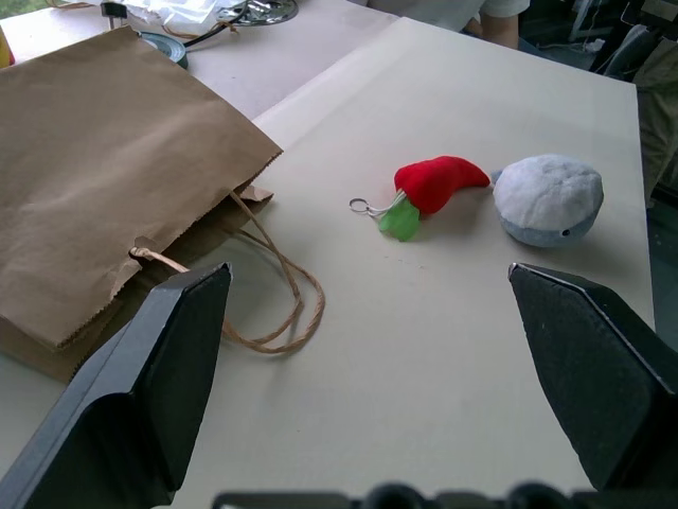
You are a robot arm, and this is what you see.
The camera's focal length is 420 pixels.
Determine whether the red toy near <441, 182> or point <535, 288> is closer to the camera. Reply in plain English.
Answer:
Going with point <535, 288>.
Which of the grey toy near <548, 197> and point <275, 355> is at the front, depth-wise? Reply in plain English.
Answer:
Point <275, 355>.
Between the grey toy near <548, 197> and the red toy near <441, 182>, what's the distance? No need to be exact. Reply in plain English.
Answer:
8 centimeters
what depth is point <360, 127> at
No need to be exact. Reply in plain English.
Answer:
That's 43 centimeters.
